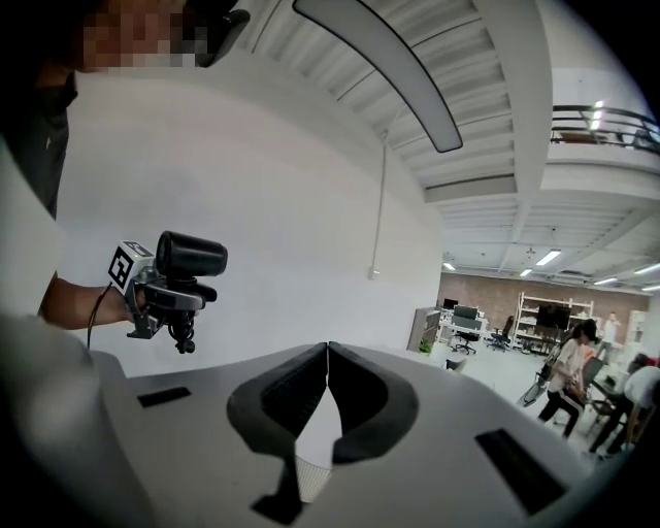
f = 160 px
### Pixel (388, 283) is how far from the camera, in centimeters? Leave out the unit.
110.2

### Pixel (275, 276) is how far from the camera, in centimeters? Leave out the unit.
60.6

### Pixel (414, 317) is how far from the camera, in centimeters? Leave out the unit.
150.1

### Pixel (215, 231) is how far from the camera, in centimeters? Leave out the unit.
46.0

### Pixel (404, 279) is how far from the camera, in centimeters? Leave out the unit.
126.9

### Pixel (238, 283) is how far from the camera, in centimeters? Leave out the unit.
52.1

